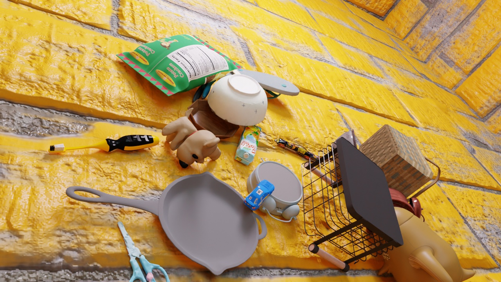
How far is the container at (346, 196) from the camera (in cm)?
77.1
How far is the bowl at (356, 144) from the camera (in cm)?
98.4
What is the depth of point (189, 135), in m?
0.68
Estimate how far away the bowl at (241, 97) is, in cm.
88.9
